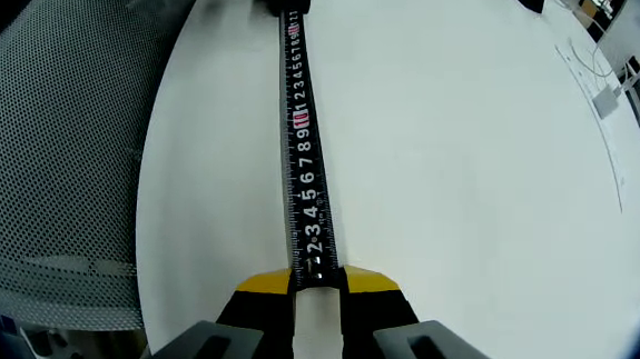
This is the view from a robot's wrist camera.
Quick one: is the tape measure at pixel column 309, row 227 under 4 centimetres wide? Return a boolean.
true
